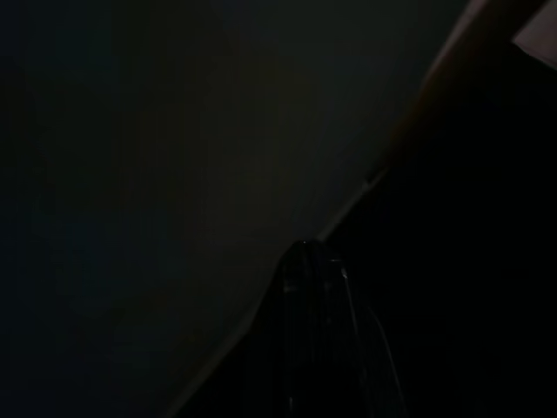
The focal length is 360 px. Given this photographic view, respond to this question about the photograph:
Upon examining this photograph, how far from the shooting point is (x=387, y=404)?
0.07 m

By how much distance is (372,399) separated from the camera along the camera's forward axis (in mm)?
65

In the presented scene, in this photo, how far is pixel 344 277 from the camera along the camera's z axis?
86 mm

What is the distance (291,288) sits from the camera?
3.31 inches

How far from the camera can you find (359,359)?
0.225ft

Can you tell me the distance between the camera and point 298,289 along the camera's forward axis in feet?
0.27

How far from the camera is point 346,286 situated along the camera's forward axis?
0.271 feet

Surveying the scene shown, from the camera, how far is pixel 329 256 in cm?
9.3
